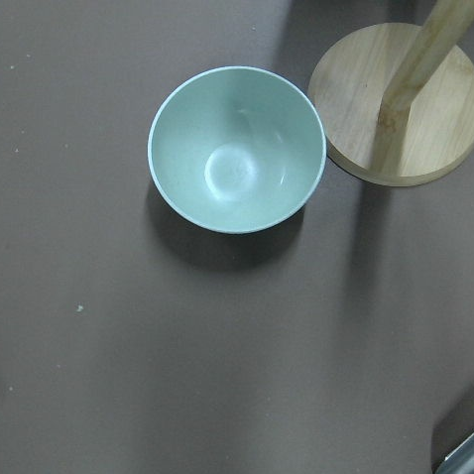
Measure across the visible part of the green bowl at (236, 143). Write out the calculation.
Physical size ≈ 13.2 cm
Edge pixels: (148, 149), (325, 149)
Apparent size = 325 - 148 = 177 px
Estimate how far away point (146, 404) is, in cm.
36.3
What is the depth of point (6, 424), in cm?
36.6
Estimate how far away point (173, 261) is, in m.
0.39
